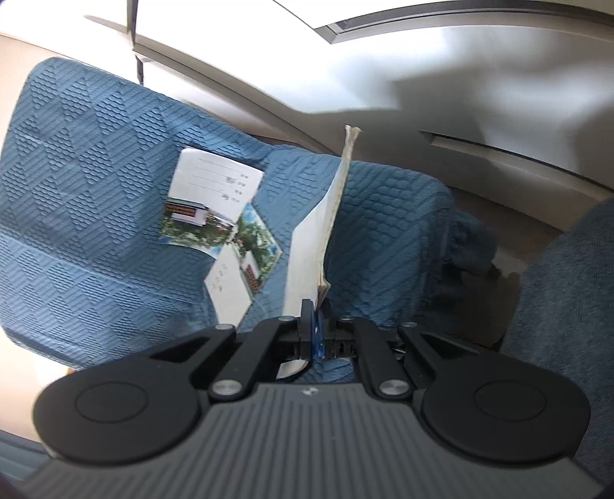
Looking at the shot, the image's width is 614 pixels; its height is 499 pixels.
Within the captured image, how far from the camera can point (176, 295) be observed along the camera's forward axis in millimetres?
453

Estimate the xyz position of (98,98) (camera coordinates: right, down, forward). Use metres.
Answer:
(-0.328, -0.216, 0.289)

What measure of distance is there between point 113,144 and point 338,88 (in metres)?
0.344

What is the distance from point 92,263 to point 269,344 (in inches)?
17.45

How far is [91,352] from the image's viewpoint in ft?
1.371

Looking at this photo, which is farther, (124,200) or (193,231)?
(193,231)

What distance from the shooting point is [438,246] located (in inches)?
9.49

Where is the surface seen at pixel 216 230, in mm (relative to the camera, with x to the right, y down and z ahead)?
(-172, -18, 470)

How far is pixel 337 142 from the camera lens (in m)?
0.543

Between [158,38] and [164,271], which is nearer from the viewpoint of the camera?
[158,38]

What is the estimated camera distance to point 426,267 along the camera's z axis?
23.9 cm

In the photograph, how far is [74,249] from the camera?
330 millimetres

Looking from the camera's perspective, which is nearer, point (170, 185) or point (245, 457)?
point (245, 457)

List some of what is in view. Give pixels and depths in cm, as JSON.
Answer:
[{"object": "pale wall ledge", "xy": [499, 154], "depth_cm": 29.6}, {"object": "blue quilted cover", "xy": [77, 192], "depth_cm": 31.5}]

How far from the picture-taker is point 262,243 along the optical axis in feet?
1.393

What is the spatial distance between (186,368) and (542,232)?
56.4 cm

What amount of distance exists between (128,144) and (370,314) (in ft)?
1.337

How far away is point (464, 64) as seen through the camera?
0.647ft
